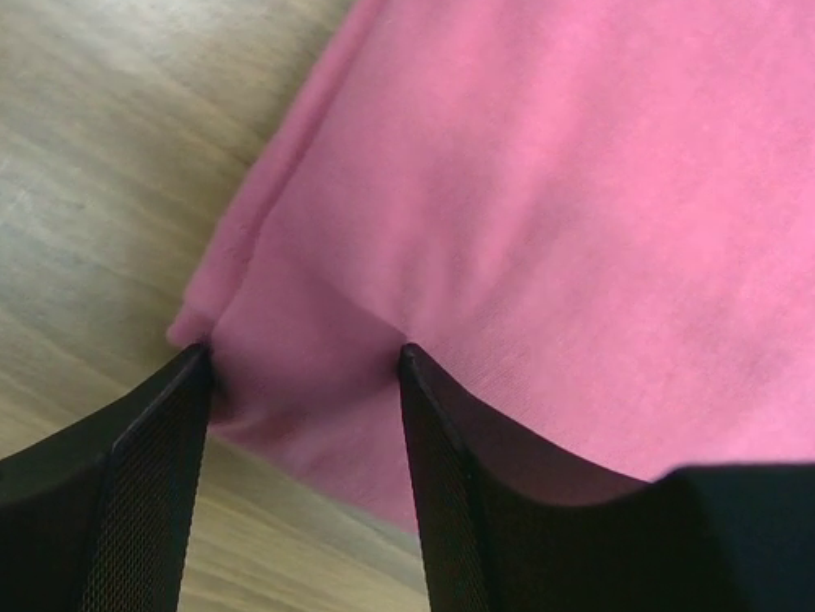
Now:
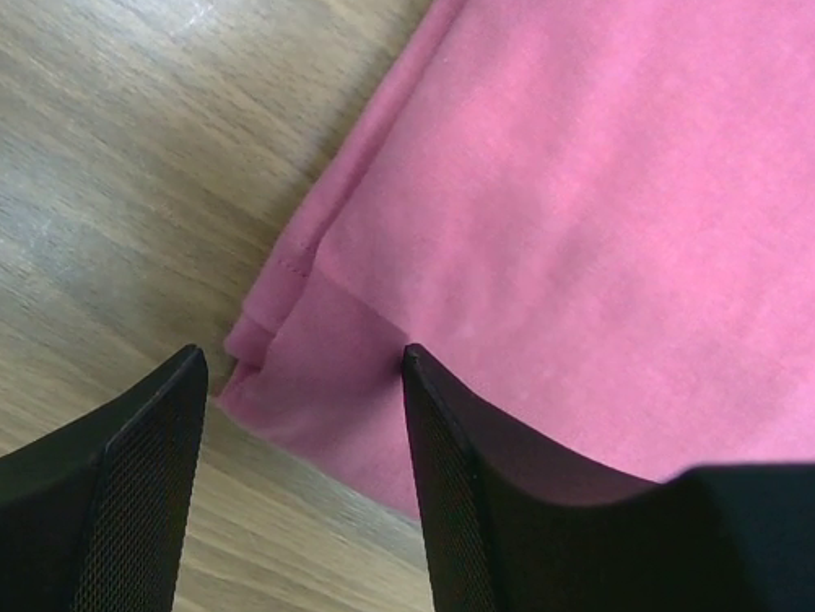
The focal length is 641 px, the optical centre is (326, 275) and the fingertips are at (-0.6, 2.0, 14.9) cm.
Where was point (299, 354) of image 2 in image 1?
[247, 342]
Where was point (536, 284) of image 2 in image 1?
[494, 264]
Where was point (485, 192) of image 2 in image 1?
[437, 166]
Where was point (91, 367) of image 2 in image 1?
[24, 374]
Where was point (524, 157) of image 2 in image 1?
[479, 126]
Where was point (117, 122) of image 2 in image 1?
[35, 112]
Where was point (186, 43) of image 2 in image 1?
[104, 24]
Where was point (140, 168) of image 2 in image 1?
[63, 161]
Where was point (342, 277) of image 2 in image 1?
[286, 261]
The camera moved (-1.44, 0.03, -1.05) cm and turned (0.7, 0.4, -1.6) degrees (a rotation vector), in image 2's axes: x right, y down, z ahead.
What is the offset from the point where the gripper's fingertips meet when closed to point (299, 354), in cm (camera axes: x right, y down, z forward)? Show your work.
Match in image 1: (247, 342)
Lens distortion: small
Without the rotation = (247, 342) rotated by (-0.7, -0.4, 1.6) degrees = (240, 348)
Disparity in x = 240 - 299 = -59 px
Pixels from centre = 240 - 326 = -86 px
Depth = (focal length * move right - pixels from centre * move ahead) / disparity = (641 * (-1.44) - (-86) * (-1.05)) / (-59) = (-923.04 - 90.3) / (-59) = -1013.34 / (-59) = 17.2 cm
Right of the camera = (x - centre x) * depth / focal length = (299 - 326) * 17.2 / 641 = -0.7 cm
Down from the camera = (y - centre y) * depth / focal length = (354 - 275) * 17.2 / 641 = 2.1 cm
From the fingertips = (right, down, depth) - fingertips = (-0.7, 2.1, 17.2) - (-0.6, 2.0, 14.9) = (-0.1, 0.1, 2.3) cm
Between the fingers? maybe
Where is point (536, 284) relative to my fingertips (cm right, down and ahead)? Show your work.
Match in image 1: (494, 264)
Lens distortion: small
Without the rotation = (494, 264) rotated by (-0.7, -0.4, 1.6) degrees = (489, 276)
Disparity in x = 489 - 536 = -47 px
Pixels from centre = 489 - 326 = 163 px
Depth = (focal length * move right - pixels from centre * move ahead) / disparity = (641 * (-1.44) - 163 * (-1.05)) / (-47) = (-923.04 - (-171.15)) / (-47) = -751.89 / (-47) = 16.0 cm
Right of the camera = (x - centre x) * depth / focal length = (536 - 326) * 16.0 / 641 = 5.2 cm
Down from the camera = (y - centre y) * depth / focal length = (284 - 275) * 16.0 / 641 = 0.2 cm
From the fingertips = (right, down, depth) - fingertips = (5.2, 0.2, 16.0) - (-0.6, 2.0, 14.9) = (5.8, -1.8, 1.1) cm
Between the fingers? no
